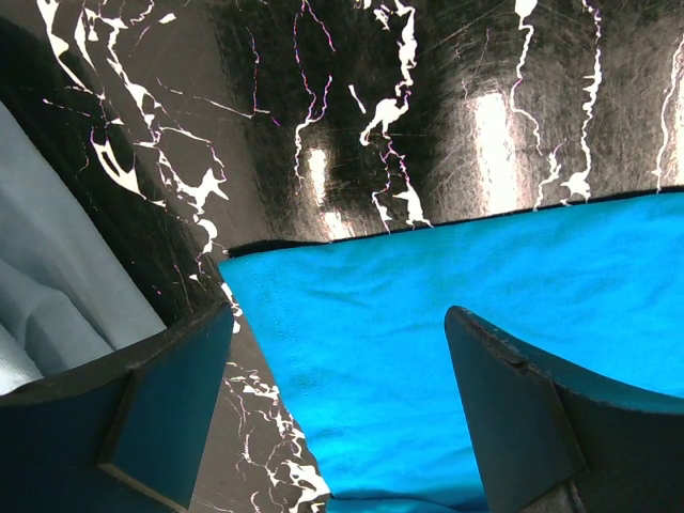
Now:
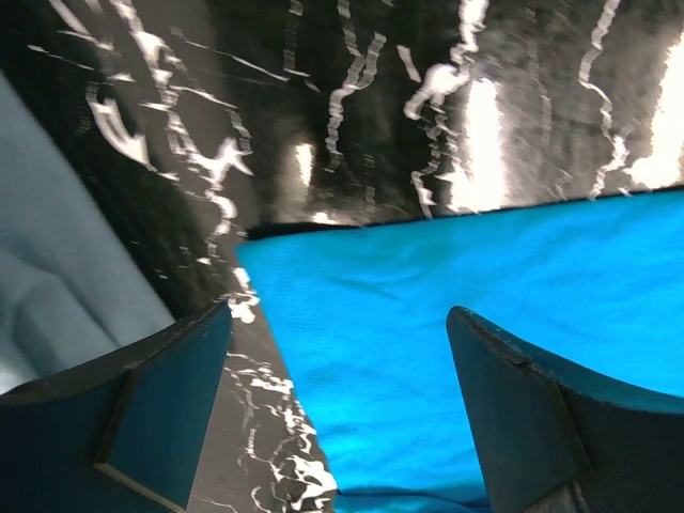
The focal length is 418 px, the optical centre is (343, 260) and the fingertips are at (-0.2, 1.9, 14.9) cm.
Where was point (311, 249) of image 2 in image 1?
[286, 264]
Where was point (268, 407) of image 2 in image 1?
[260, 413]
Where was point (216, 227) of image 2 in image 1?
[203, 246]
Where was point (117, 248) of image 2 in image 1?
[116, 268]
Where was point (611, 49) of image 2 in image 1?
[530, 78]
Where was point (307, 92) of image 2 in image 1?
[271, 127]
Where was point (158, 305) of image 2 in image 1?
[154, 317]
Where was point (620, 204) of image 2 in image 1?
[561, 214]
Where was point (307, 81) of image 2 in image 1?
[272, 118]
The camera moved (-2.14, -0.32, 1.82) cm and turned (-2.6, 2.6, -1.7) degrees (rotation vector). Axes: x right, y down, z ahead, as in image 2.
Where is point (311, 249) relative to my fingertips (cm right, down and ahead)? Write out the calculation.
In image 1: (286, 264)
Lens distortion: small
Without the rotation = (286, 264) rotated by (2.6, -2.6, 1.7) degrees = (267, 243)
Shift in x = 267 - 311 = -44 px
Pixels from centre = 267 - 343 = -76 px
Depth = (focal length * move right - pixels from centre * move ahead) / shift = (418 * (-2.14) - (-76) * 1.82) / (-44) = (-894.52 - (-138.32)) / (-44) = -756.2 / (-44) = 17.2 cm
Right of the camera = (x - centre x) * depth / focal length = (311 - 343) * 17.2 / 418 = -1.3 cm
Down from the camera = (y - centre y) * depth / focal length = (249 - 260) * 17.2 / 418 = -0.5 cm
From the fingertips = (right, down, depth) - fingertips = (-1.3, -0.5, 17.2) - (-0.2, 1.9, 14.9) = (-1.1, -2.4, 2.3) cm
Between the fingers? no
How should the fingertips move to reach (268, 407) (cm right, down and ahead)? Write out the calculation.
In image 1: (260, 413)
Lens distortion: small
Without the rotation = (260, 413) rotated by (2.6, -2.6, 1.7) degrees = (237, 390)
Shift in x = 237 - 268 = -31 px
Pixels from centre = 237 - 343 = -106 px
Depth = (focal length * move right - pixels from centre * move ahead) / shift = (418 * (-2.14) - (-106) * 1.82) / (-31) = (-894.52 - (-192.92)) / (-31) = -701.6 / (-31) = 22.6 cm
Right of the camera = (x - centre x) * depth / focal length = (268 - 343) * 22.6 / 418 = -4.1 cm
Down from the camera = (y - centre y) * depth / focal length = (407 - 260) * 22.6 / 418 = 7.9 cm
From the fingertips = (right, down, depth) - fingertips = (-4.1, 7.9, 22.6) - (-0.2, 1.9, 14.9) = (-3.9, 6.0, 7.7) cm
Between the fingers? no
